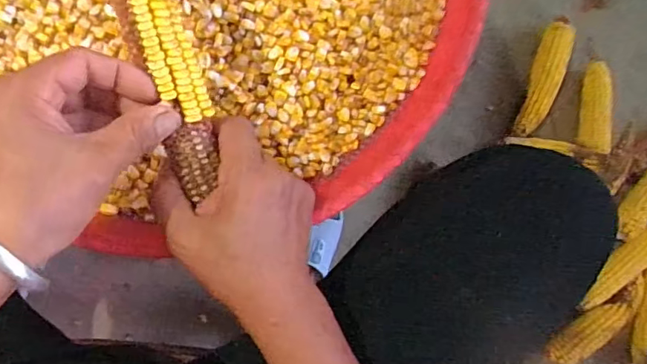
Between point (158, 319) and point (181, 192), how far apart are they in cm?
51.8

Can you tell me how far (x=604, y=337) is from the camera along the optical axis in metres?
0.809

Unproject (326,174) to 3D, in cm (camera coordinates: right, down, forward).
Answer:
(0.2, -0.6, 40.6)

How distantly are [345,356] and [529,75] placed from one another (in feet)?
2.246

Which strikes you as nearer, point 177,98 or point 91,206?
point 91,206

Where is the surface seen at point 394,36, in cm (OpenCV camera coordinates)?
(5.5, -11.5, 41.8)

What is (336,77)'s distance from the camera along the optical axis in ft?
1.360

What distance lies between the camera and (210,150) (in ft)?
1.034

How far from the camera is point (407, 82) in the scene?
0.416m

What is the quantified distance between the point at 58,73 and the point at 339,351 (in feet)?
0.715

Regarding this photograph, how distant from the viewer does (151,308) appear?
2.503ft

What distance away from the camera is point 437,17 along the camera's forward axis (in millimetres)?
419

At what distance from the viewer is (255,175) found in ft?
0.997

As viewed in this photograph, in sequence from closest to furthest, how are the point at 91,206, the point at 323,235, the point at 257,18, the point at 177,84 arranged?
the point at 91,206 < the point at 177,84 < the point at 257,18 < the point at 323,235

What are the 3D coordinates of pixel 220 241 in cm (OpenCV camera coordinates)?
(-6.1, 3.5, 30.2)

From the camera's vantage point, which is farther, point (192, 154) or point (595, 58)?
point (595, 58)

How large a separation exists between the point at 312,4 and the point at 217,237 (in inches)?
8.13

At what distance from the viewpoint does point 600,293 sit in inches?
32.00

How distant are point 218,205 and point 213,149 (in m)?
0.035

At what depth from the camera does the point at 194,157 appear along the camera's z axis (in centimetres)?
31.1

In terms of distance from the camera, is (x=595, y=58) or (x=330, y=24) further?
(x=595, y=58)

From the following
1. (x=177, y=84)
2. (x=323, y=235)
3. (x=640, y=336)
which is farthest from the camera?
(x=640, y=336)

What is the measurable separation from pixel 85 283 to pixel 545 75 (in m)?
0.764
